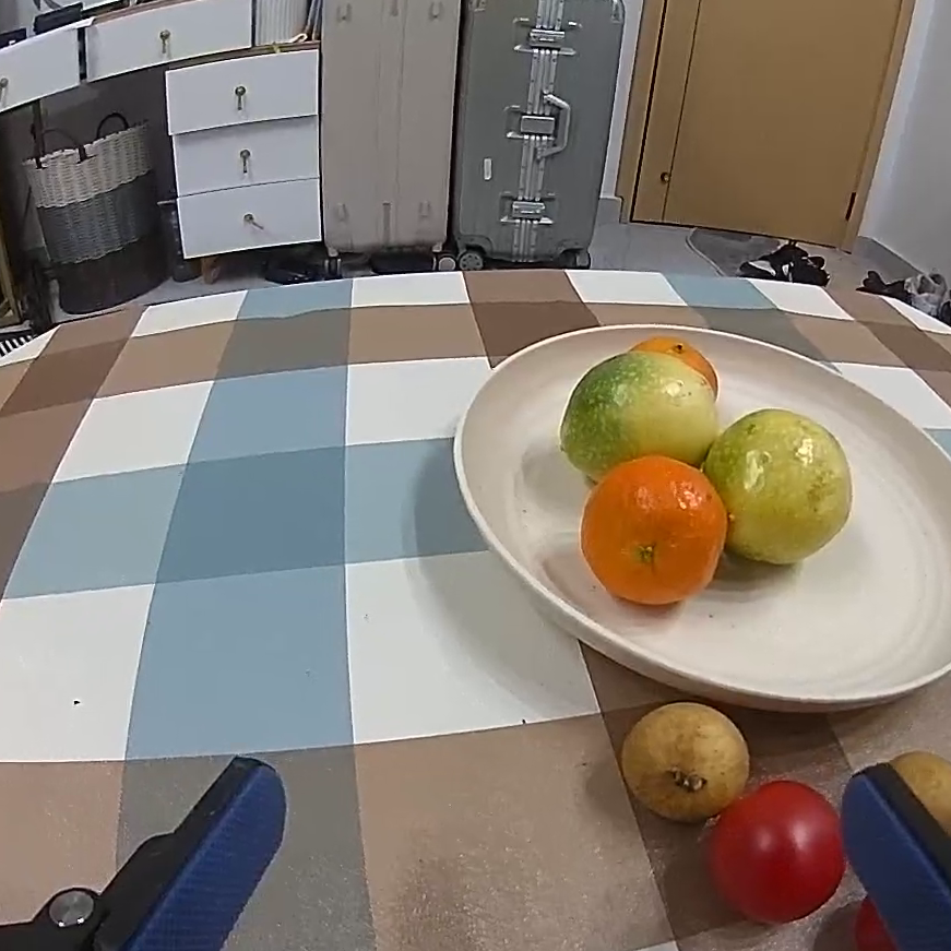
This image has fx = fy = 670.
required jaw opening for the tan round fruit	3.3 centimeters
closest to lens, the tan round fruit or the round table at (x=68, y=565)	the tan round fruit
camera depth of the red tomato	14.7 centimeters
